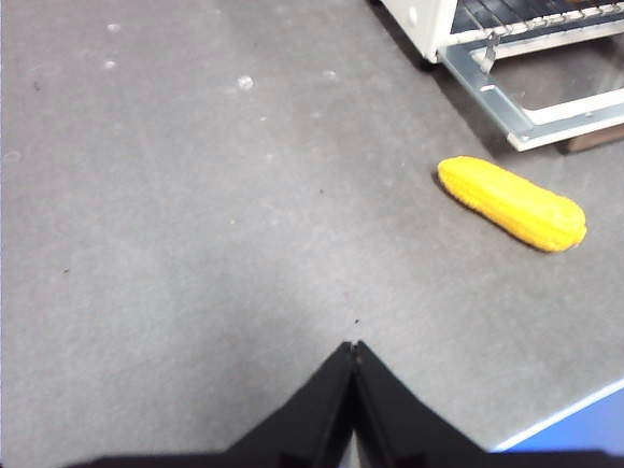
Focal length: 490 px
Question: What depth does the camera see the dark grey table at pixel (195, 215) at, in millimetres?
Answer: The dark grey table at pixel (195, 215) sits about 425 mm away.

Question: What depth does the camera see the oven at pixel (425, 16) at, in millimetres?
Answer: The oven at pixel (425, 16) sits about 500 mm away.

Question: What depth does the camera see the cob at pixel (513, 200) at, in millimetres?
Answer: The cob at pixel (513, 200) sits about 406 mm away.

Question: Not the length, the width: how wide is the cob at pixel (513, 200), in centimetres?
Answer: I'd estimate 4 cm.

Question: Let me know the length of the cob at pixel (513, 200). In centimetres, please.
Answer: I make the cob at pixel (513, 200) about 13 cm.

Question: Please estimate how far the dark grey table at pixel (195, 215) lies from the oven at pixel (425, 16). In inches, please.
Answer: Around 12 in, point to point.

